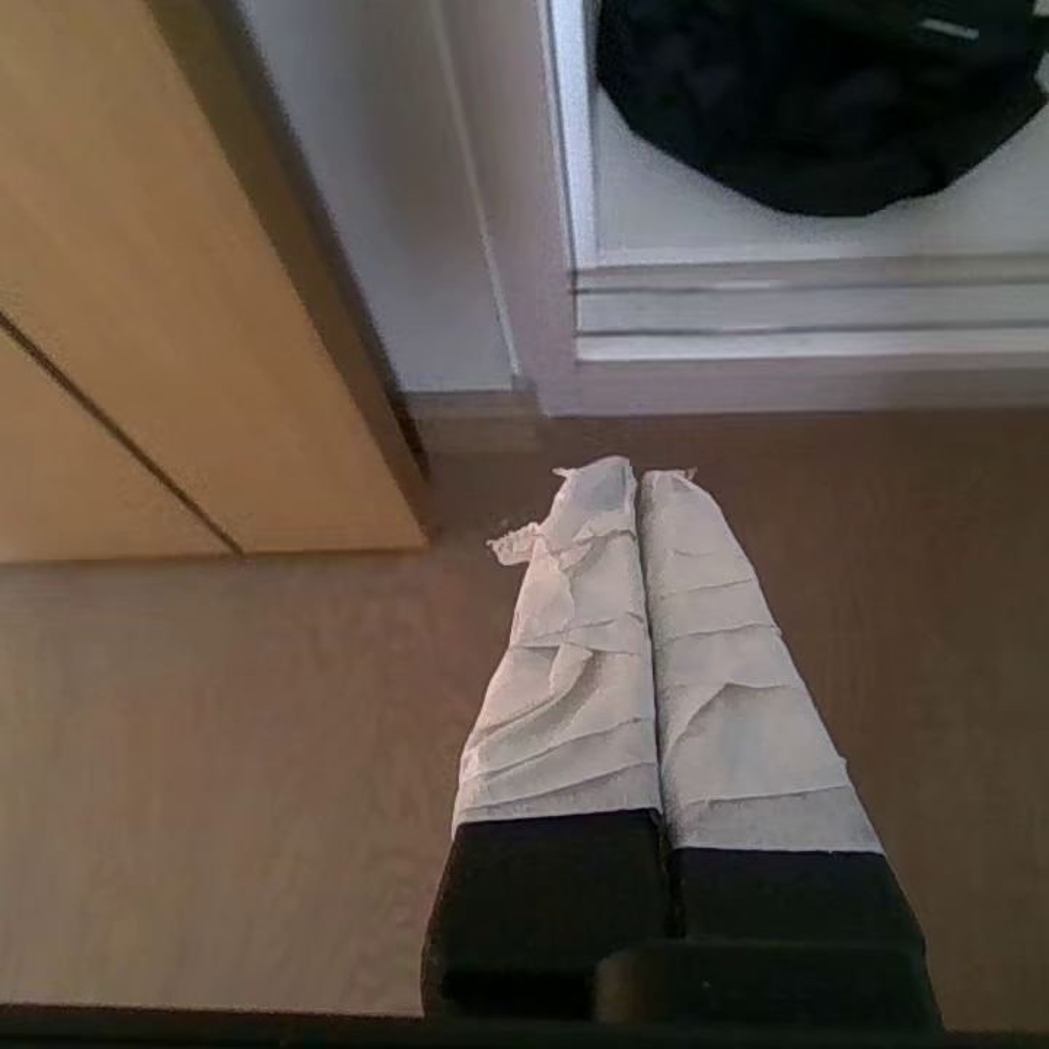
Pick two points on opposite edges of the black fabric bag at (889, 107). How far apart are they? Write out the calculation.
Real size ≈ 33.8 cm
Opposite edges: (619, 107), (1040, 107)
Apparent size = 1040 - 619 = 421 px
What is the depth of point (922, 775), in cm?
65.6
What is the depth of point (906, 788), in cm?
65.4
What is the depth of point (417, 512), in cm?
69.8
